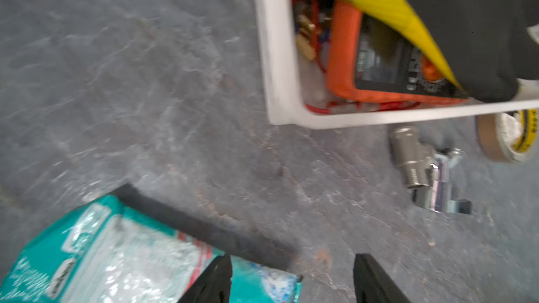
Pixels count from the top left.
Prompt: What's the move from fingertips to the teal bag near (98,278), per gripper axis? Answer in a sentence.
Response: The displacement from the fingertips to the teal bag in the end-effector frame is 10.6 cm left, 2.4 cm down and 1.1 cm forward.

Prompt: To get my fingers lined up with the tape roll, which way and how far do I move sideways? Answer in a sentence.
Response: Compared with the fingertips, the tape roll sits off to the side by 27.5 cm right.

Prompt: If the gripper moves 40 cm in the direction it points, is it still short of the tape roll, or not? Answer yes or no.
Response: no

